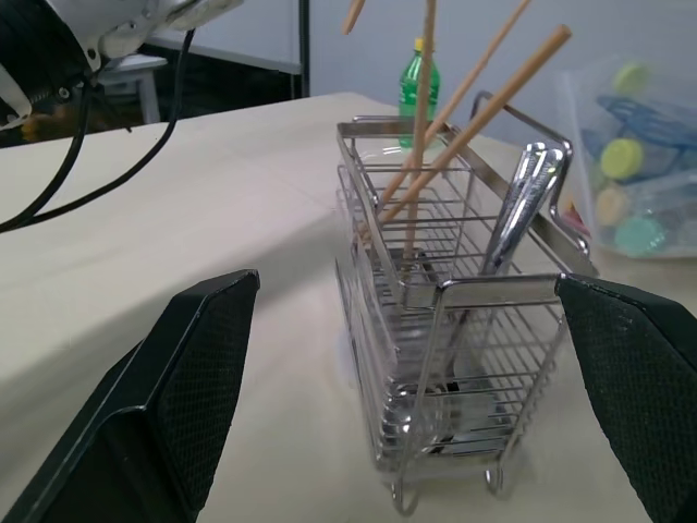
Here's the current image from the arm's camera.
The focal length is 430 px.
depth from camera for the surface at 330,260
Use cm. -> Maybe 42.2 cm.
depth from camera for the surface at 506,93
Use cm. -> Maybe 21.7 cm.
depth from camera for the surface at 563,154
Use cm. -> Maybe 18.7 cm.
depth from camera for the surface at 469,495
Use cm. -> Maybe 23.6 cm.
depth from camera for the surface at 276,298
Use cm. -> Maybe 37.2 cm.
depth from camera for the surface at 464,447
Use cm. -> Maybe 23.3 cm.
